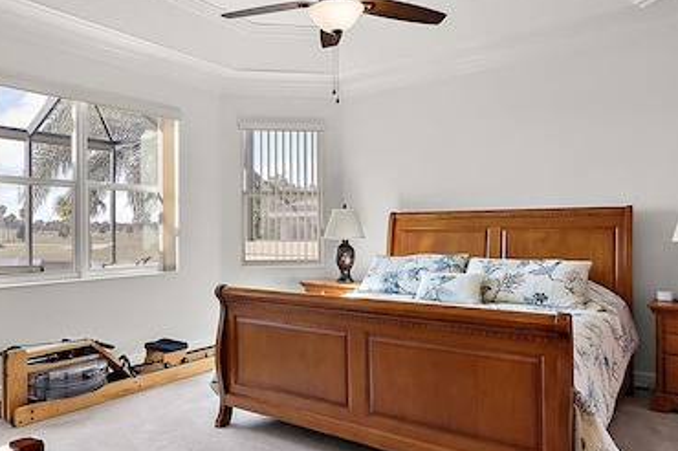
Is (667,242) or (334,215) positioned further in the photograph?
(334,215)

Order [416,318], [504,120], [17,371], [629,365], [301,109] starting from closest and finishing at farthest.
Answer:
[416,318] < [17,371] < [629,365] < [504,120] < [301,109]

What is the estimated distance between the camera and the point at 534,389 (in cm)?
233

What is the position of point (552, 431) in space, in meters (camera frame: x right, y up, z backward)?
(0.86, -0.84, -2.26)

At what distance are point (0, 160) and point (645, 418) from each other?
4.76 m

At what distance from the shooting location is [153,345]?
441cm

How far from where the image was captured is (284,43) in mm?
5180

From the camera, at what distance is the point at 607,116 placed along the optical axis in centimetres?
437

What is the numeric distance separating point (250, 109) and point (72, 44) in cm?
179

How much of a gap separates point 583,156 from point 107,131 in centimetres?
398

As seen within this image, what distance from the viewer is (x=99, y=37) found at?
14.2ft

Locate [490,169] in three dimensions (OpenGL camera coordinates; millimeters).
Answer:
(1305, 486, -4868)

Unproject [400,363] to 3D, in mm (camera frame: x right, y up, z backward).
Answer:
(292, -676, -2686)

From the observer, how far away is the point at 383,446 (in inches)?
107

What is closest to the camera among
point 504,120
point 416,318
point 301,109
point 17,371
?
point 416,318

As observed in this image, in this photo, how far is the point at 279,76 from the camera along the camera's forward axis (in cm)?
546

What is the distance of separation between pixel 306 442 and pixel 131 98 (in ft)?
10.8

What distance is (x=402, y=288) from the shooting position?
422 cm

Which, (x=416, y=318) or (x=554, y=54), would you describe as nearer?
(x=416, y=318)

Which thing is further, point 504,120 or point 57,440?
point 504,120

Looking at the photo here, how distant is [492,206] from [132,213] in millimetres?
3207

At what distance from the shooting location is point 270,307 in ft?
10.4

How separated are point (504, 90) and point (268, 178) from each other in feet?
7.94
